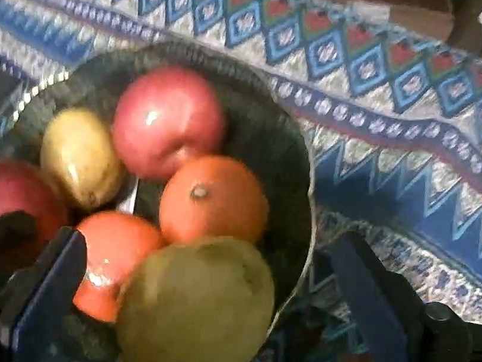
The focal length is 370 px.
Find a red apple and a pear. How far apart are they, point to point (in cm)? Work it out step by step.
Red apple: pixel (169, 117), depth ≈ 21.0 cm
Pear: pixel (195, 313), depth ≈ 12.4 cm
Difference in the image plane ≈ 7.8 cm
Depth difference = 21.0 - 12.4 = 8.6 cm
Distance = √(difference in the image plane² + depth difference²) = √(7.8² + 8.6²) = 11.6 cm
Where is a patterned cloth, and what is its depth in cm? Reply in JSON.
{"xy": [478, 190], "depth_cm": 18.3}
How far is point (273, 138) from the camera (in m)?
0.212
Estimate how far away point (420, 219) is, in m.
0.178
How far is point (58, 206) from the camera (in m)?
0.195
